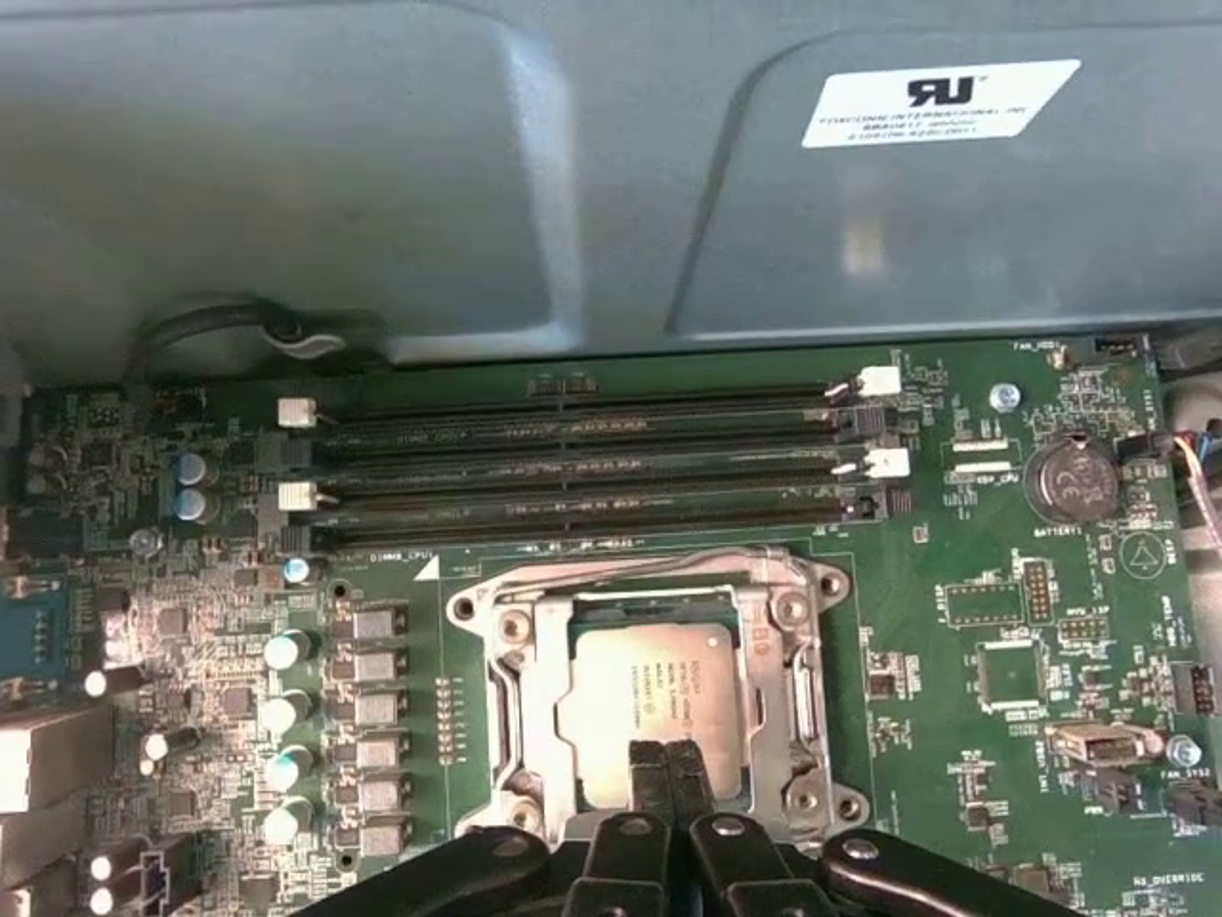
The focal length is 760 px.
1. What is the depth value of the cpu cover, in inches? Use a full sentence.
Looking through the camera, the cpu cover is about 7.4 inches away.
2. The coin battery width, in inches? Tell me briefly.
The true width of the coin battery is 0.9 inches.
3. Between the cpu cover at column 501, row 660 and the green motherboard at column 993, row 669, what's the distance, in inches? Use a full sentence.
The distance from the cpu cover to the green motherboard is 5.0 inches.
